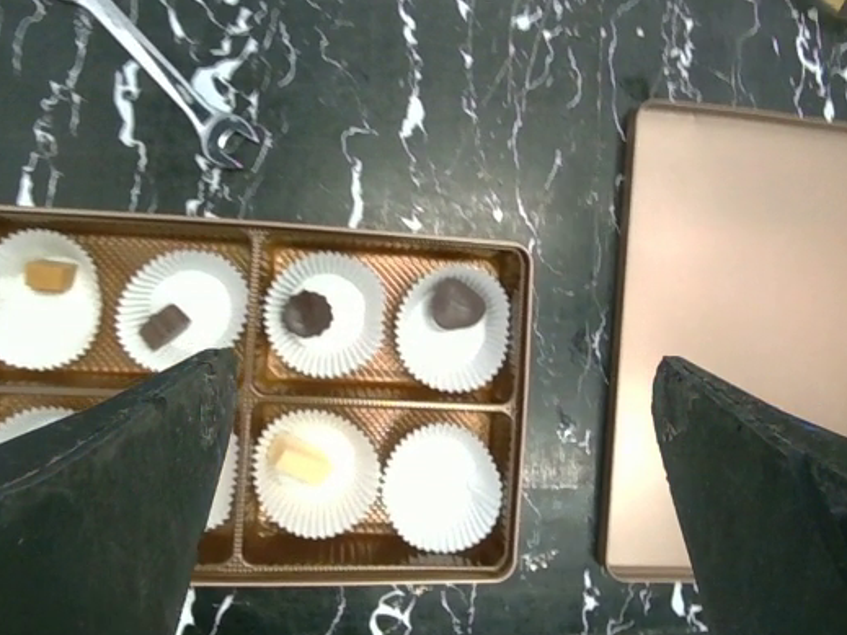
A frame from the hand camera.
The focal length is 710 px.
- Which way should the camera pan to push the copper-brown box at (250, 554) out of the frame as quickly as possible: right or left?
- right
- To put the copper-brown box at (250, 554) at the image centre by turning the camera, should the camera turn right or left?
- left
